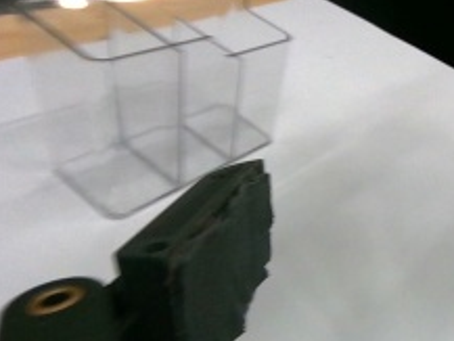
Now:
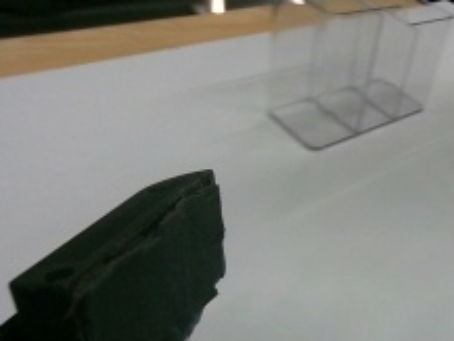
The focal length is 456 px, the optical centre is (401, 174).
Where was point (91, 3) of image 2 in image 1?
out of view
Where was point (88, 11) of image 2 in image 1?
out of view
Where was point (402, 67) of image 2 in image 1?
[231, 102]
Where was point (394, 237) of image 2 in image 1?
hidden
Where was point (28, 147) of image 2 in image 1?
out of view
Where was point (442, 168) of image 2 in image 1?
[290, 219]
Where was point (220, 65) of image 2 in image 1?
out of view
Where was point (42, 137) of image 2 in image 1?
out of view
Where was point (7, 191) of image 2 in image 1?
out of view
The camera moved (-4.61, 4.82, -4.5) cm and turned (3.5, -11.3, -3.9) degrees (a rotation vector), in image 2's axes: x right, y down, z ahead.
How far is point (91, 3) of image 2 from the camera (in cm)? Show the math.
Match in image 1: out of view, so can't triangulate
Depth ≈ 167.4 cm
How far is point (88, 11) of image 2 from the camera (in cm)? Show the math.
Match in image 1: out of view, so can't triangulate
Depth ≈ 163.1 cm
